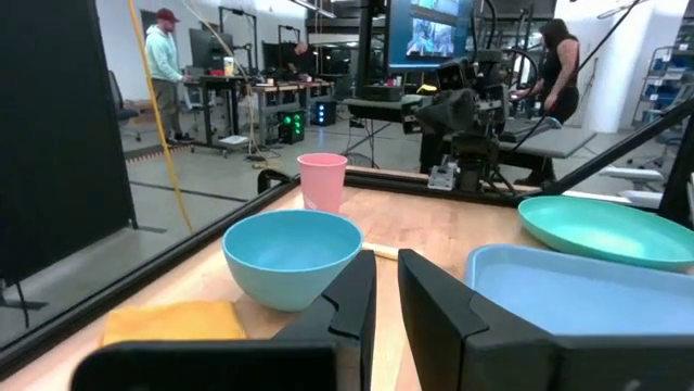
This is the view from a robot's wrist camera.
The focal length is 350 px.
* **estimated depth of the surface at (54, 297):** 1.74 m
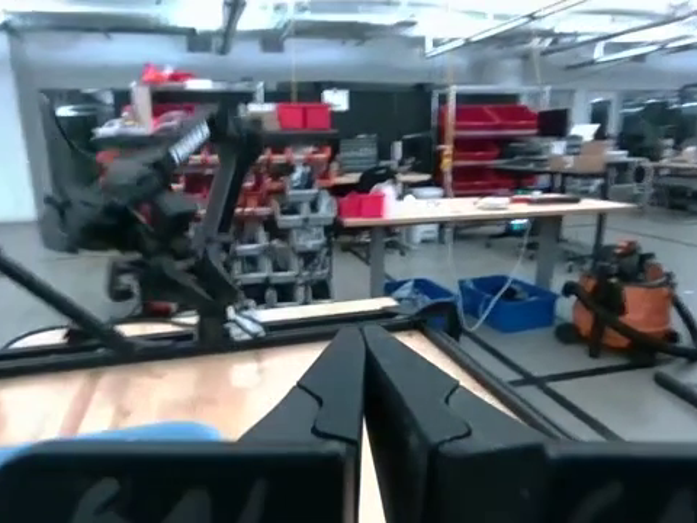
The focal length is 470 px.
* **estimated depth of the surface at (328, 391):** 0.07 m
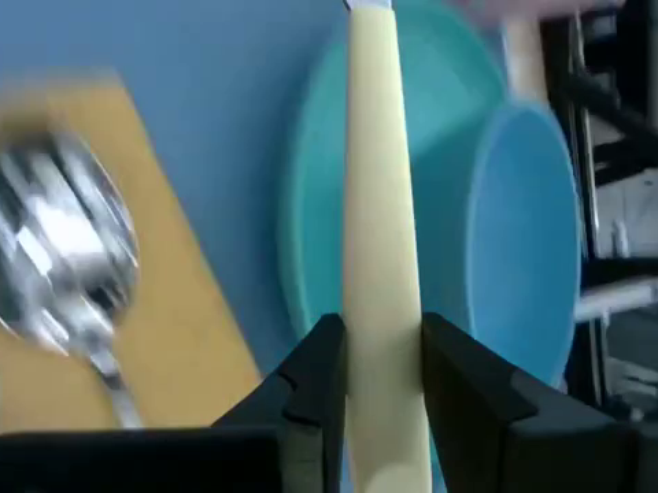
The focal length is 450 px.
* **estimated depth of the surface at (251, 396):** 0.07 m
